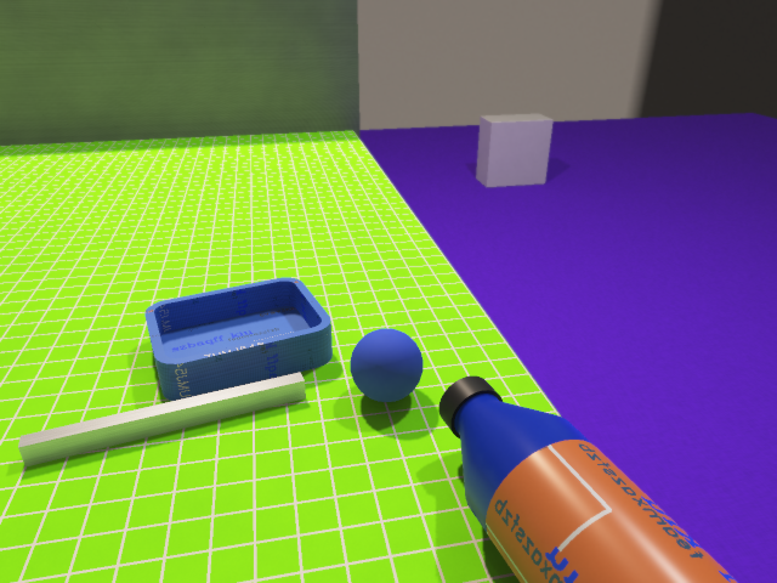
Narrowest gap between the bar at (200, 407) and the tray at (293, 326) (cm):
1.5
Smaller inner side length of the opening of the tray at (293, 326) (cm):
7.3
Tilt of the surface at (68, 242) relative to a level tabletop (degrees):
0
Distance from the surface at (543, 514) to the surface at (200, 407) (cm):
19.7
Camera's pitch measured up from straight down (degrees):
63
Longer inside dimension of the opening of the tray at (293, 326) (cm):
9.7
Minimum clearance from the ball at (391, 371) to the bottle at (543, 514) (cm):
3.5
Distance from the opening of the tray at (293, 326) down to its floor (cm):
2.1
